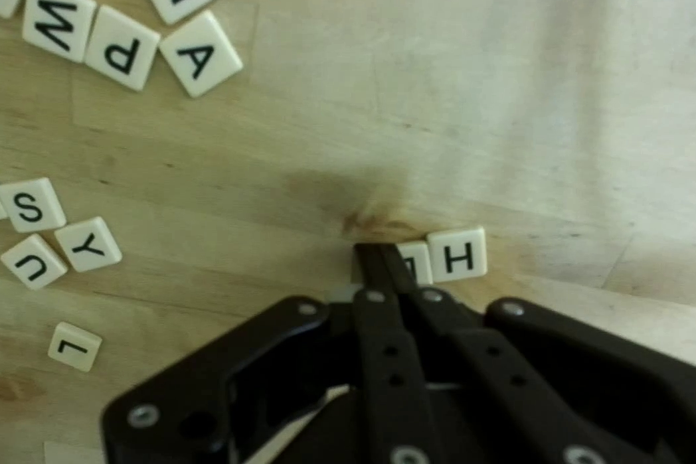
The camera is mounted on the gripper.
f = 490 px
- the tile at (x=199, y=53) width: 0.019 m.
- the tile at (x=199, y=53) observed depth: 0.143 m.
